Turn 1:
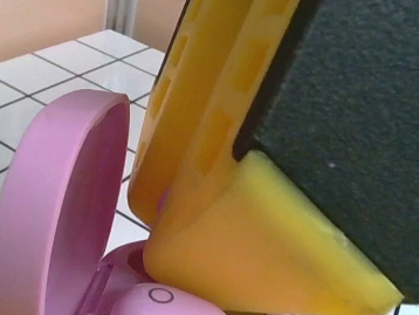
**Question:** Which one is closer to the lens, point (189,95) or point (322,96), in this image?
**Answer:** Point (322,96)

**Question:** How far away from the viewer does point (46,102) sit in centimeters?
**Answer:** 60.0 centimetres

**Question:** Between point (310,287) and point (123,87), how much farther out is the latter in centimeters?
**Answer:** 61.8 centimetres

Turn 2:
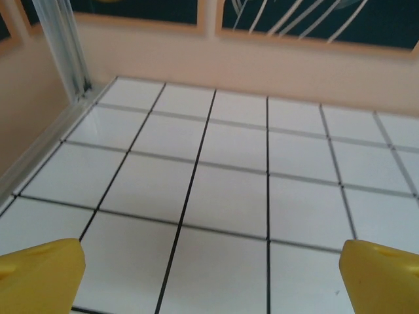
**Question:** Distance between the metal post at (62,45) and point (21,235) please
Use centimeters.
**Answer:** 34.4 centimetres

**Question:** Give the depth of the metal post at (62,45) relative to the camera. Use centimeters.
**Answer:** 45.8 centimetres

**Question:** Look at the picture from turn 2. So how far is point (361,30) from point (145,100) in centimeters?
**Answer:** 37.1 centimetres

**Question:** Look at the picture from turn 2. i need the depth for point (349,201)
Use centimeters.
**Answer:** 33.0 centimetres

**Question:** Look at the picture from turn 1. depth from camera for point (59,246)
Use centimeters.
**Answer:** 8.0 centimetres

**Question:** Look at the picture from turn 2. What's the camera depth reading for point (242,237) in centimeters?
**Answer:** 28.7 centimetres

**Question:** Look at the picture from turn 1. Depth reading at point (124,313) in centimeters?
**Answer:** 7.0 centimetres

